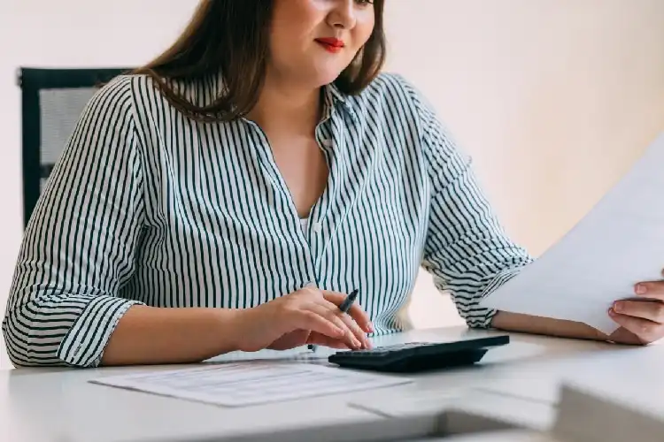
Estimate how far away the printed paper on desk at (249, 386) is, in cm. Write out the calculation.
Edge pixels: (90, 382), (410, 380)
Physical span ≈ 34.6 cm
Span in the image = √((410 − 90)² + (382 − 380)²) = 320 px
Focal length ≈ 1780 px
Distance from the camera = focal length × physical span / span in the image = 1780 × 34.6 / 320 = 192.5 cm
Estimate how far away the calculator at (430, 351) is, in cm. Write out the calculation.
Edge pixels: (328, 358), (508, 343)
Physical span ≈ 20.5 cm
Span in the image = √((508 − 328)² + (358 − 343)²) = 181 px
Distance from the camera = focal length × physical span / span in the image = 1780 × 20.5 / 181 = 201.6 cm
